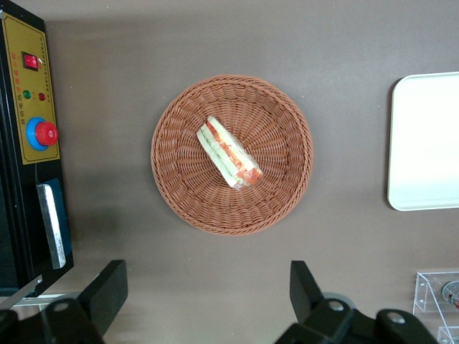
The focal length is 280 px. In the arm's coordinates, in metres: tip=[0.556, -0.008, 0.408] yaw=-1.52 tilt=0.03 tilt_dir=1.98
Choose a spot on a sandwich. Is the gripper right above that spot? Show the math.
Sandwich: at (228, 153)
Spot straight below the gripper: (227, 176)
Gap right in the picture ≈ 0.001 m
Gap up in the picture ≈ 0.036 m
Picture right, in the arm's axes = (cos(yaw), sin(yaw)) = (cos(-1.52), sin(-1.52)) = (0.051, -0.999)
Picture up, in the arm's axes = (-sin(yaw), cos(yaw)) = (0.999, 0.051)
Move = gap right × picture right + gap up × picture up = 0.001 × (0.051, -0.999) + 0.036 × (0.999, 0.051) = (0.036, 0.001) m
Target = tip + move = (0.556, -0.008) + (0.036, 0.001) = (0.592, -0.007) m
Length of the move = √(0.036² + 0.001²) = 0.036 m
Lined up (within 0.02 m)? 0.036 ≥ 0.02, so no
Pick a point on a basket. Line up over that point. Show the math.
Basket: at (179, 201)
Spot straight below the gripper: (227, 176)
Gap right in the picture ≈ -0.098 m
Gap up in the picture ≈ -0.064 m
Picture right, in the arm's axes = (cos(yaw), sin(yaw)) = (cos(-1.52), sin(-1.52)) = (0.051, -0.999)
Picture up, in the arm's axes = (-sin(yaw), cos(yaw)) = (0.999, 0.051)
Move = gap right × picture right + gap up × picture up = -0.098 × (0.051, -0.999) + (-0.064) × (0.999, 0.051) = (-0.069, 0.095) m
Target = tip + move = (0.556, -0.008) + (-0.069, 0.095) = (0.487, 0.087) m
Length of the move = √((-0.069)² + 0.095²) = 0.117 m
Lined up before the move (within 0.02 m)? 0.117 ≥ 0.02, so no
